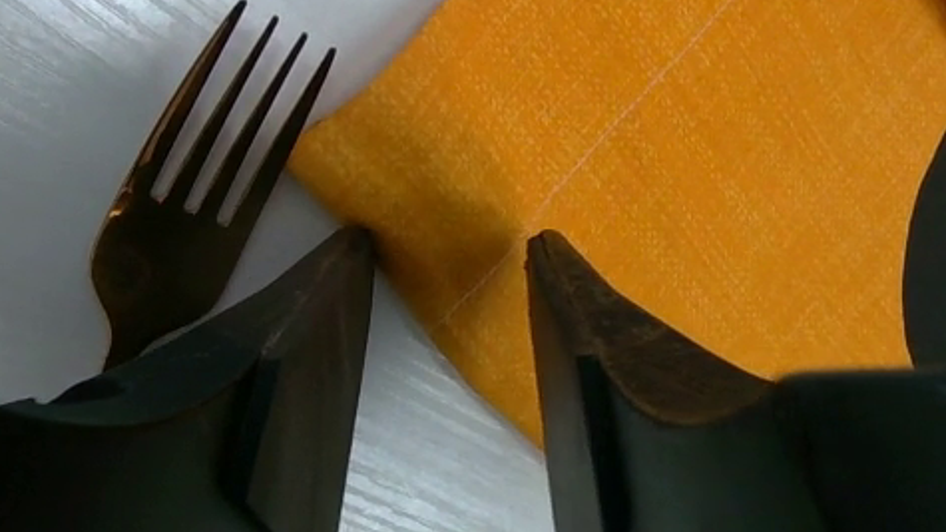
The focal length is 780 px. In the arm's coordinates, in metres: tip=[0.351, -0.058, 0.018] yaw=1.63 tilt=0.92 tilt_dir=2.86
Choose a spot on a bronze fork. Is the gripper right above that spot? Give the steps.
Bronze fork: pixel (178, 210)
Spot straight below the gripper: (435, 241)
Gap right in the picture ≈ -0.048 m
Gap up in the picture ≈ 0.009 m
Picture right, in the arm's axes = (cos(yaw), sin(yaw)) = (cos(1.63), sin(1.63)) = (-0.059, 0.998)
Picture up, in the arm's axes = (-sin(yaw), cos(yaw)) = (-0.998, -0.059)
Move = gap right · picture right + gap up · picture up = -0.048 · (-0.059, 0.998) + 0.009 · (-0.998, -0.059) = (-0.006, -0.048) m
New position = tip + move = (0.351, -0.058) + (-0.006, -0.048) = (0.345, -0.106) m
Distance to move = √((-0.006)² + (-0.048)²) = 0.048 m
Lined up (within 0.02 m)? 0.048 ≥ 0.02, so no
